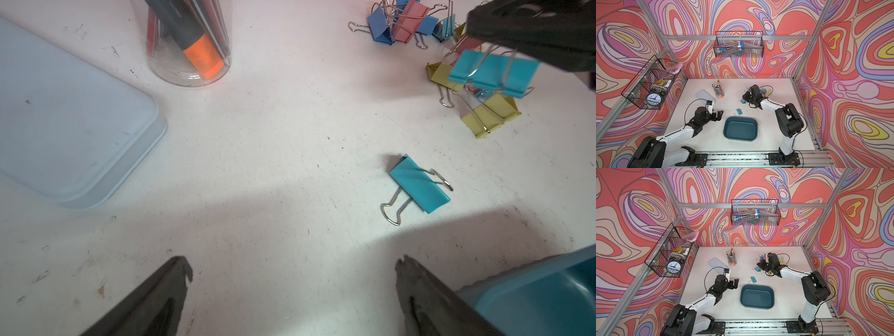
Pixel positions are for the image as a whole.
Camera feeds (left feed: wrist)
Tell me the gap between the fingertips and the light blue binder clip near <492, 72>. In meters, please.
0.219 meters
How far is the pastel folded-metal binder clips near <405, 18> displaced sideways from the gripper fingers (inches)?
6.8 inches to the right
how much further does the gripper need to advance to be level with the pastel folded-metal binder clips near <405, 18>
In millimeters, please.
315 millimeters
